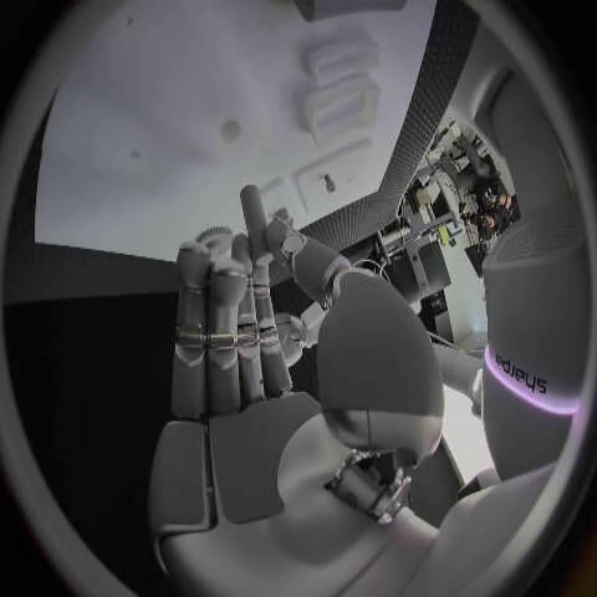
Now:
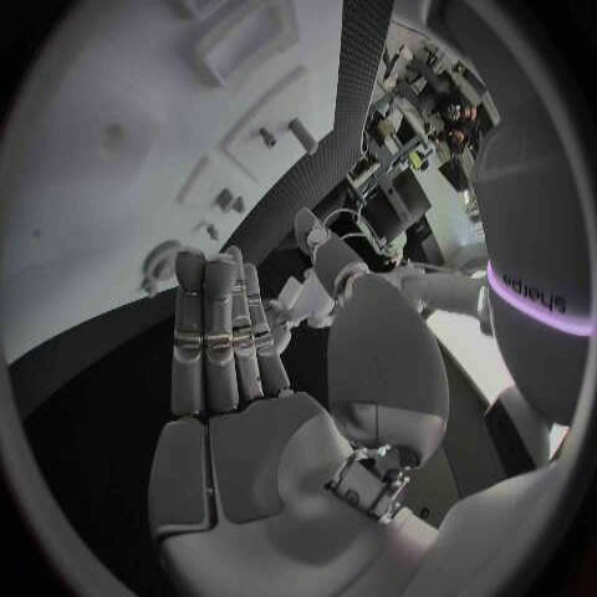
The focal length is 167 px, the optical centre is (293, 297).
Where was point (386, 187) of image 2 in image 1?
[411, 253]
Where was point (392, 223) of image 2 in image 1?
[411, 289]
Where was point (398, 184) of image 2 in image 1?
[424, 254]
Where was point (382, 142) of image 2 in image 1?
[416, 209]
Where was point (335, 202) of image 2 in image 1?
[362, 251]
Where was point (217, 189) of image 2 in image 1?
[279, 206]
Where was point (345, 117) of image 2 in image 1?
[389, 183]
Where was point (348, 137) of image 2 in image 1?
[388, 198]
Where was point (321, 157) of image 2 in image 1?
[361, 209]
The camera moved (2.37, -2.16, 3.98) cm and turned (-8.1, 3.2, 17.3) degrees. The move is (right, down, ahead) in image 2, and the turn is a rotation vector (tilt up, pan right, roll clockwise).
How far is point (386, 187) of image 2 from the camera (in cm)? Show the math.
In image 1: (411, 253)
Lens distortion: too large to triangulate
Depth by eye ≈ 106.1 cm
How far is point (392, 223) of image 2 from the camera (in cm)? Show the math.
In image 1: (411, 289)
Lens distortion: too large to triangulate
Depth by eye ≈ 111.8 cm
